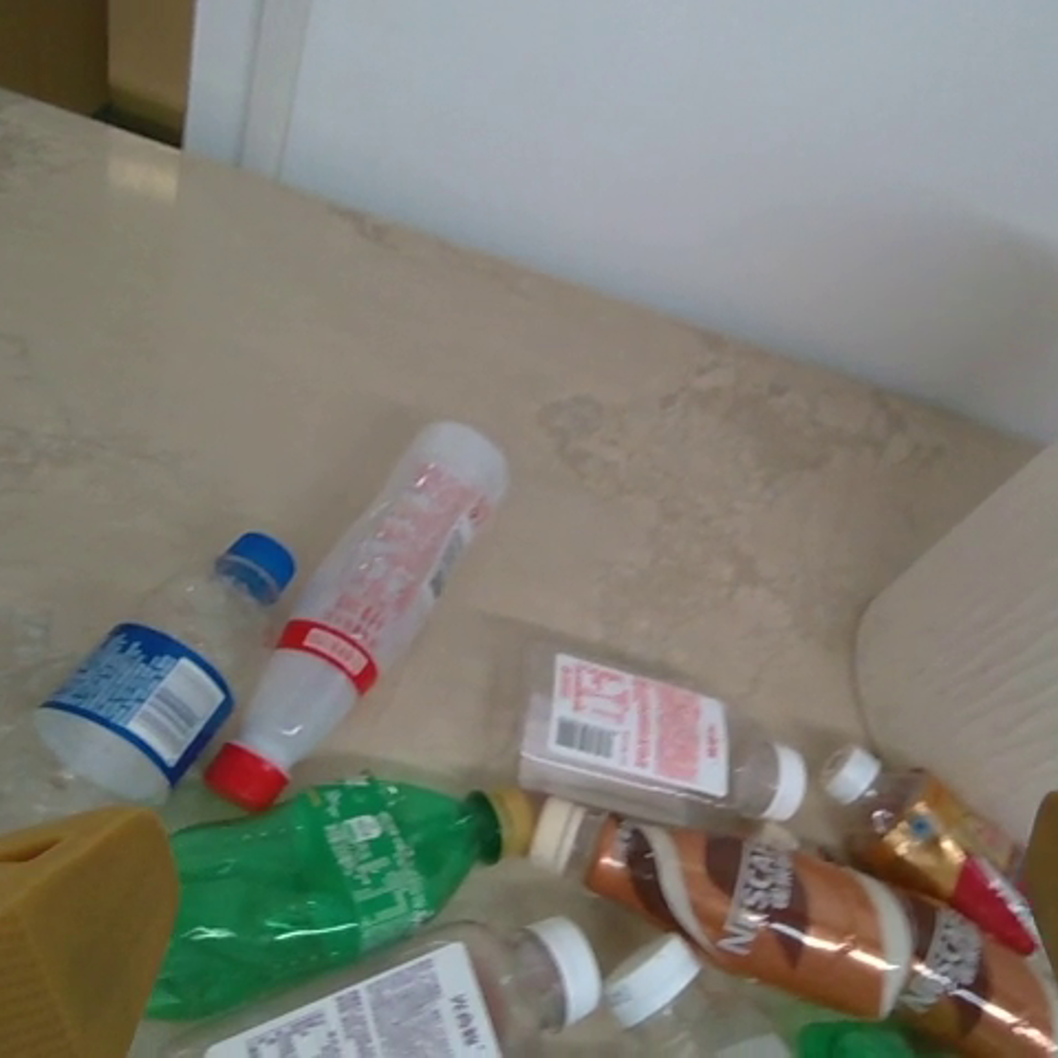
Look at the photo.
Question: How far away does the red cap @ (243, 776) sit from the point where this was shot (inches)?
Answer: 13.3

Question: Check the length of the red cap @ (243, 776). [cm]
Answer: 2.9

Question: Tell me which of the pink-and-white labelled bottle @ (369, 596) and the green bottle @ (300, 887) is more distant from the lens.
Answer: pink-and-white labelled bottle

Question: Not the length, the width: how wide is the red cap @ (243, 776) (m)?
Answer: 0.020

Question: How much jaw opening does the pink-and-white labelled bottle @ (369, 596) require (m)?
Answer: 0.053

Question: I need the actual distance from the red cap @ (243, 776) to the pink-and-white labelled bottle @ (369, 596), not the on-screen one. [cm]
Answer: 8.8

